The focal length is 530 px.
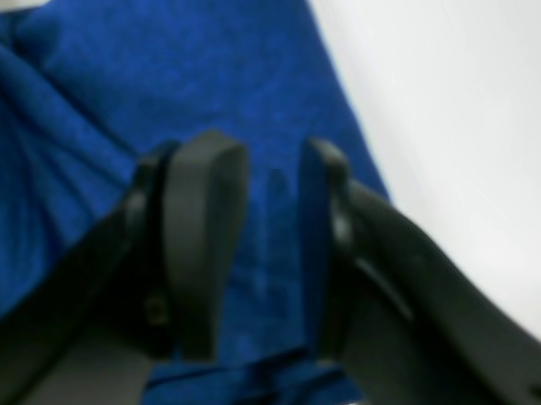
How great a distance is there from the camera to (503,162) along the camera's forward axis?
0.191 meters

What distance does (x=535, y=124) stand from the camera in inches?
7.46

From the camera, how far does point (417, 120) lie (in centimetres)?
19.8

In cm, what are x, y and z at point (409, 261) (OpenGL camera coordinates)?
(2.1, -0.9, -7.8)

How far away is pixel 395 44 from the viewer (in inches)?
7.92

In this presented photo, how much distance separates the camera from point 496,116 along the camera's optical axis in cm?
19.2

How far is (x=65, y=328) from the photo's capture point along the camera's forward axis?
6.7cm

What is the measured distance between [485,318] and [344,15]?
0.541ft

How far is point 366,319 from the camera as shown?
0.269 feet

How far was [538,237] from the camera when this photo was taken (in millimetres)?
187

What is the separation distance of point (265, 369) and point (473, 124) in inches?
4.56

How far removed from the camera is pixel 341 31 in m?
0.206

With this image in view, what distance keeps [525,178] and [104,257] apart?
0.161 meters

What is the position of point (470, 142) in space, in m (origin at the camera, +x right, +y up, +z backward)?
(0.074, 0.022, -0.193)

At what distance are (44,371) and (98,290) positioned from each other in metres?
0.016

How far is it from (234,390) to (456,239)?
0.314 feet

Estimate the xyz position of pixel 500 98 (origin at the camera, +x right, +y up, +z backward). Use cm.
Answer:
(8.5, 3.8, -19.3)
